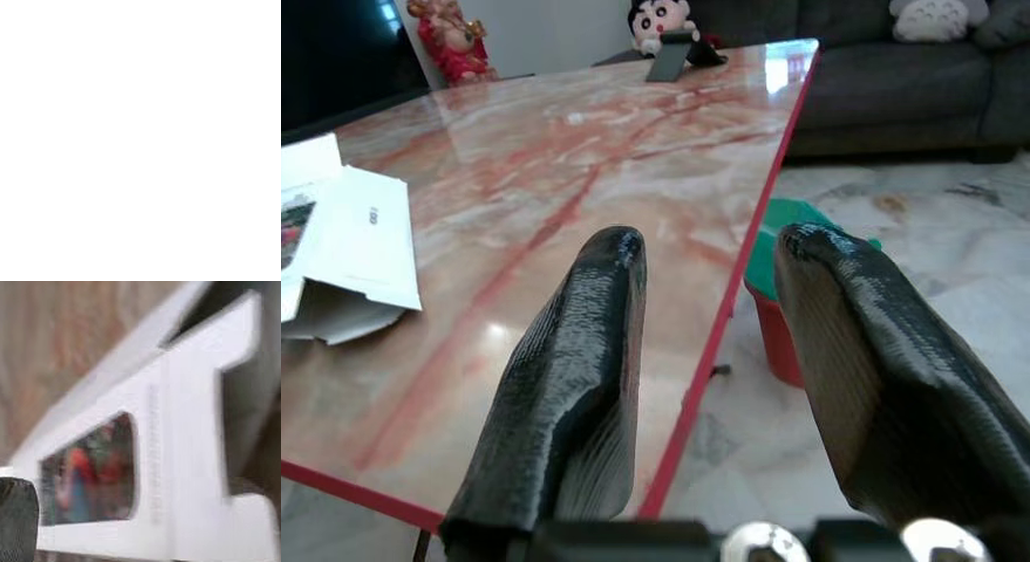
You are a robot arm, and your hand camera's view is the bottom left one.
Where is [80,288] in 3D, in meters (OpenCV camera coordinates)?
(-0.038, -0.084, 0.344)

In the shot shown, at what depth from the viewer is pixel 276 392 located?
5.21 inches

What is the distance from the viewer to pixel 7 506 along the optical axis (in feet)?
0.279

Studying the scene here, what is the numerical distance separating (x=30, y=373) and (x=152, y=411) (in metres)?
0.358

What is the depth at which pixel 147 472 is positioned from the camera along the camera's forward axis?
15.0 centimetres

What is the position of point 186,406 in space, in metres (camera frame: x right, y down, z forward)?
(0.011, -0.004, 0.130)

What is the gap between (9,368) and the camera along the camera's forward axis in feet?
1.977

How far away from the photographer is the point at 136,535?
0.522ft

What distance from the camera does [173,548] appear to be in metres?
0.138

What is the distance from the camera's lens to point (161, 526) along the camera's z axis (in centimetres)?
14.4

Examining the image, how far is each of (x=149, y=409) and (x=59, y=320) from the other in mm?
262

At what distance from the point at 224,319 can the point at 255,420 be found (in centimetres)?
3.0

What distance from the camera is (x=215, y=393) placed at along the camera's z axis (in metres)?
0.123

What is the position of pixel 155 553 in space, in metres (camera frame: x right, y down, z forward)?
(0.004, 0.037, 0.148)

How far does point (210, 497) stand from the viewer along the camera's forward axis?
12.3 cm

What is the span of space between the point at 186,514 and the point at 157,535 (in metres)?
0.018
